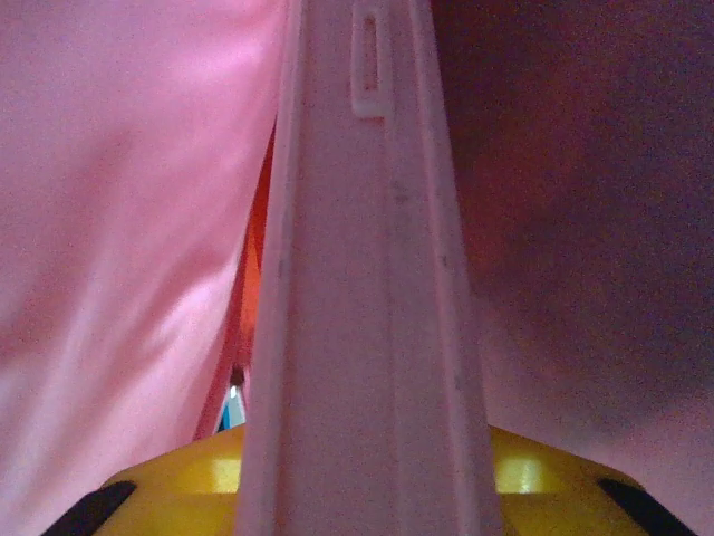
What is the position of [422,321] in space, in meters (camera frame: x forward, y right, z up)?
(0.059, 0.009, -0.007)

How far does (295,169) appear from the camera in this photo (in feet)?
0.219

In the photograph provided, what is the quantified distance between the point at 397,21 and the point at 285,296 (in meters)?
0.055

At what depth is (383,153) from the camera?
0.068 m

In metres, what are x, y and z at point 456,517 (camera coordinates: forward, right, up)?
(0.050, 0.011, -0.028)

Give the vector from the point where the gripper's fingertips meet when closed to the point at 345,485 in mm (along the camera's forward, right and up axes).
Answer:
(-42, -3, 10)

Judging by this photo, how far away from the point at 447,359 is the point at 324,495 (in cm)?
2.2

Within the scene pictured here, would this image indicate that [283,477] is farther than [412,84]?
No

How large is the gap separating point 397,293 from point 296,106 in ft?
0.116

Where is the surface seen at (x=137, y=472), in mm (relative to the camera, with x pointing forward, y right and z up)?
(66, -34, -31)

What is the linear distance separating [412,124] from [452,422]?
4.5 centimetres

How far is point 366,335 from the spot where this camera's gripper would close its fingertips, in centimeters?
4.4

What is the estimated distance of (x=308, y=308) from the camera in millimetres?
59

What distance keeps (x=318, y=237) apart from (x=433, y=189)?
1.8 cm

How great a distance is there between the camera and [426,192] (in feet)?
0.213

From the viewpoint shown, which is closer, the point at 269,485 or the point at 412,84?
the point at 269,485

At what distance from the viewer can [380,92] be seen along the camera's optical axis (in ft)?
0.233

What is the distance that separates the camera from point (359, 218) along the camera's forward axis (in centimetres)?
6.5

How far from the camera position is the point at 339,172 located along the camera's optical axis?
6.7 cm

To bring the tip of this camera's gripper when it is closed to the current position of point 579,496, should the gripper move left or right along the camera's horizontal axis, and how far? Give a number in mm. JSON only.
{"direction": "right", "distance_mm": 29}

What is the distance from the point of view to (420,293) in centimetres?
6.0

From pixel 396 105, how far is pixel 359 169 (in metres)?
0.013

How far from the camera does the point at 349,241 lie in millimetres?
63
